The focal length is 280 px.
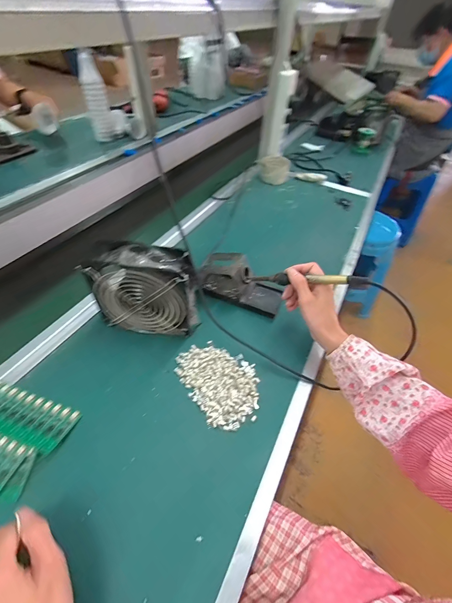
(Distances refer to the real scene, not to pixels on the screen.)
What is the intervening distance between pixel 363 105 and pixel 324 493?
5.496 ft

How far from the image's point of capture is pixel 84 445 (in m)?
0.355

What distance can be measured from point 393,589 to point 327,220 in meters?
0.735

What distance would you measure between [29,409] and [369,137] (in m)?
1.420

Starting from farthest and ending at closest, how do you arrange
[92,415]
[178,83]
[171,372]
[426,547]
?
[178,83] → [426,547] → [171,372] → [92,415]

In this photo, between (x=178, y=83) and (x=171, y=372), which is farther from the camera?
(x=178, y=83)

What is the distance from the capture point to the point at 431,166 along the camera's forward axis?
71.77 inches

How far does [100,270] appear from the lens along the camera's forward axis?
38.6cm

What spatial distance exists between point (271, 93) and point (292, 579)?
107.5 cm

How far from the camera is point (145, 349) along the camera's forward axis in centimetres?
46.0

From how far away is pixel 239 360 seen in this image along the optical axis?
452mm

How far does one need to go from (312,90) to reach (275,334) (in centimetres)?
249.3

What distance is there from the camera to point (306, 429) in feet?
3.728

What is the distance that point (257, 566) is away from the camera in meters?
0.383

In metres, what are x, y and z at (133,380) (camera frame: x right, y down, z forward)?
(-0.142, 0.120, 0.422)

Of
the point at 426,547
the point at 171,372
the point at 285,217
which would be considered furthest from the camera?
the point at 426,547

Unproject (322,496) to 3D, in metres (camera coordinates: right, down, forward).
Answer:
(0.354, 0.717, 1.018)

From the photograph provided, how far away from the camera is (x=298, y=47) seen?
6.940 ft

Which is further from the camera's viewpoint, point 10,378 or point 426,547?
point 426,547

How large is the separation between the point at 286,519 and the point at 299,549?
0.132 feet

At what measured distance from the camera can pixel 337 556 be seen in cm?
41.3

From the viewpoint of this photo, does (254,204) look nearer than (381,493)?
Yes

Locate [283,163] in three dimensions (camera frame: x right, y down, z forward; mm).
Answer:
(190, -456, 915)
